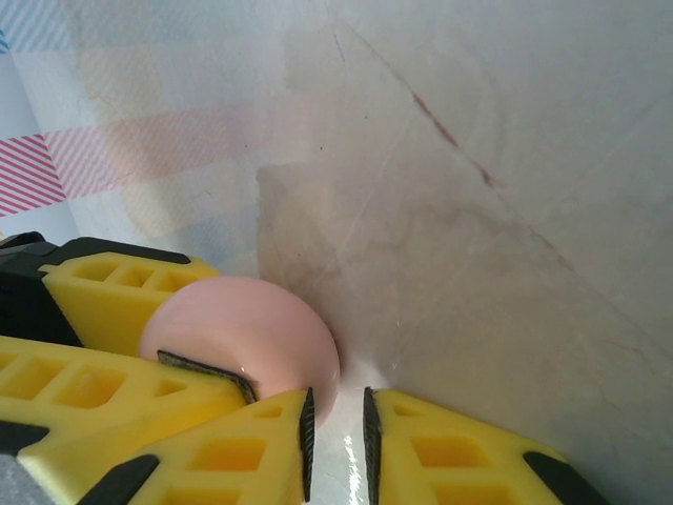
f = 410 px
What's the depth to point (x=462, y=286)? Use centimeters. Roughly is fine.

7 cm

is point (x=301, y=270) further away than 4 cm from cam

yes

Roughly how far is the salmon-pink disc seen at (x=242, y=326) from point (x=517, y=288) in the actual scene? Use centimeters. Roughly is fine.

6 cm

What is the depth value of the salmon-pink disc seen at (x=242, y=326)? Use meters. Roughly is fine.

0.09 m

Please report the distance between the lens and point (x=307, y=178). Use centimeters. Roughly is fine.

9 cm

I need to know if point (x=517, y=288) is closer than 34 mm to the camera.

no

